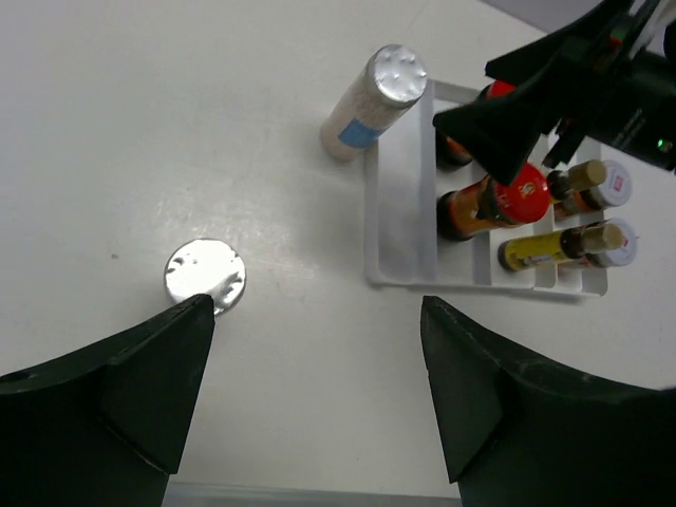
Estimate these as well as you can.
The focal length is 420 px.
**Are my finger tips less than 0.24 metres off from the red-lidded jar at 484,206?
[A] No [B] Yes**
[A]

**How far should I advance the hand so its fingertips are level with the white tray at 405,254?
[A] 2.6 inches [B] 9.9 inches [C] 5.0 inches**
[B]

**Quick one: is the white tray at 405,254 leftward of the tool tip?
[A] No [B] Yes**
[A]

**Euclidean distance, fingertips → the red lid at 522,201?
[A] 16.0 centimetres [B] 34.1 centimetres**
[B]

